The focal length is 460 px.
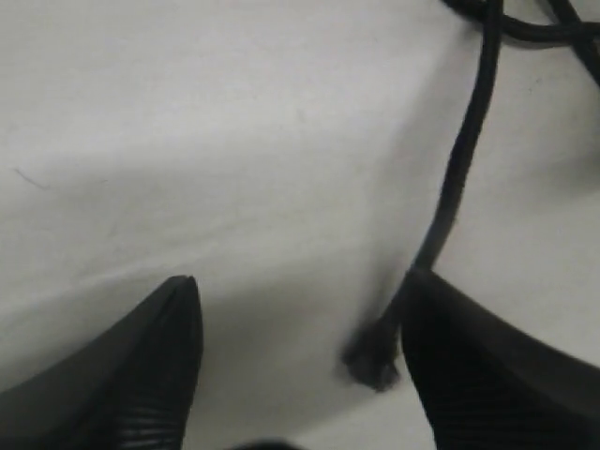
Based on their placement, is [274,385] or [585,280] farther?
[585,280]

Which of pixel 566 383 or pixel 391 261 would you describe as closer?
pixel 566 383

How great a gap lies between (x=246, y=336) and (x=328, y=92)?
0.094m

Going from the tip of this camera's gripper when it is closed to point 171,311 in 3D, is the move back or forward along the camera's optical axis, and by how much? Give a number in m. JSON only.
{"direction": "back", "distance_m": 0.023}

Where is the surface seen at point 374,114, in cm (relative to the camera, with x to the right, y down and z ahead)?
(2.9, -3.4, 17.8)

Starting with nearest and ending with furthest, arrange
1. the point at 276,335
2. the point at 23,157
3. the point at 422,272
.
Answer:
1. the point at 422,272
2. the point at 23,157
3. the point at 276,335

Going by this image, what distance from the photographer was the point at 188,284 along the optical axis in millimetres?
109

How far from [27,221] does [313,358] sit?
10.8 centimetres

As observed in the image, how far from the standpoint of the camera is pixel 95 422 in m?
0.062

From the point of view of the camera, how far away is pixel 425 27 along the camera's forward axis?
183 millimetres

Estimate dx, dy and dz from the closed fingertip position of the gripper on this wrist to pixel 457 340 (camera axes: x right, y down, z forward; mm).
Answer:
(27, -7, -35)

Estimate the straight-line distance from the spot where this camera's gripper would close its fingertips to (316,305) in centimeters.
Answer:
5.4

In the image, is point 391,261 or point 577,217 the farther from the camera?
point 577,217

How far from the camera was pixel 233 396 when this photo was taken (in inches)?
6.49

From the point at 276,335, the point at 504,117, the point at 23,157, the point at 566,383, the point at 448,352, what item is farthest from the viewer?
the point at 504,117

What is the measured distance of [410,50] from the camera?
0.594 ft

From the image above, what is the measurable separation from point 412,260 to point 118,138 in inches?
4.64

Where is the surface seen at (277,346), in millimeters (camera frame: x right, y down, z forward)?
(-7, 52, 169)

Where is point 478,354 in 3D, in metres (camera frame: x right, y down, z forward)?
(0.029, 0.025, 0.076)

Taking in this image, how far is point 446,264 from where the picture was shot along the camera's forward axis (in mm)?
189

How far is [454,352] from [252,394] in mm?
100

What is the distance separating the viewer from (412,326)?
0.111 meters

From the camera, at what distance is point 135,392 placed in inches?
3.02

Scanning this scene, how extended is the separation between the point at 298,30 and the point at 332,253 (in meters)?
0.083

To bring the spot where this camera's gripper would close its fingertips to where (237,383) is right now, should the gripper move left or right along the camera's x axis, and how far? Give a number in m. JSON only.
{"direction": "left", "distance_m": 0.023}

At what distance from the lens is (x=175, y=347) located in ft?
0.324

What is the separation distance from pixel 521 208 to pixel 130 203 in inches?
6.21
